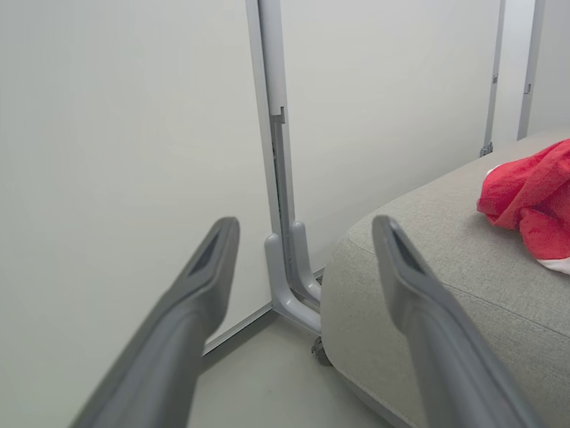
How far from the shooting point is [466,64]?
1184mm

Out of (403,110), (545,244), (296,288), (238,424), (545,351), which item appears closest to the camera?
(545,351)

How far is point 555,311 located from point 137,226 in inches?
22.21

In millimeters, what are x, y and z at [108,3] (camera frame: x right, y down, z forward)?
(-235, -282, 469)

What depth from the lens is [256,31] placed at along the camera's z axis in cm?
62.6

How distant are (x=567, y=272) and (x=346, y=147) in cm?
59.7

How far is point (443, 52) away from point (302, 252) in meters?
0.801

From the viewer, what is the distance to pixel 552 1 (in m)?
1.112

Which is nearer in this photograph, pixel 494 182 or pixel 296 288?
pixel 494 182

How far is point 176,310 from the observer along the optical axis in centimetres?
7.6

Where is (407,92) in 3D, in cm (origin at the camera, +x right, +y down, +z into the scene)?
(36.1, -35.8, 99.1)

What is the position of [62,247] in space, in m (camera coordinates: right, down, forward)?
(-0.310, 0.047, 0.515)

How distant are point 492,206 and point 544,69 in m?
1.208

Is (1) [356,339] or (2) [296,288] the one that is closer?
(1) [356,339]

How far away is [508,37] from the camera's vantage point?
1284 millimetres

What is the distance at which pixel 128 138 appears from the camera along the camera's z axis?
1.751 feet

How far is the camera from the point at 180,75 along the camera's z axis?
55.8cm

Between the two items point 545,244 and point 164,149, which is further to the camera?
point 164,149

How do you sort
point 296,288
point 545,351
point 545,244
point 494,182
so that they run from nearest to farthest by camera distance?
point 545,351
point 545,244
point 494,182
point 296,288

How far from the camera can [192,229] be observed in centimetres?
64.3

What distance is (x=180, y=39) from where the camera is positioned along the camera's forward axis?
1.782ft

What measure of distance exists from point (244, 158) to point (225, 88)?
133 mm

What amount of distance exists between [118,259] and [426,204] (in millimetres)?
495
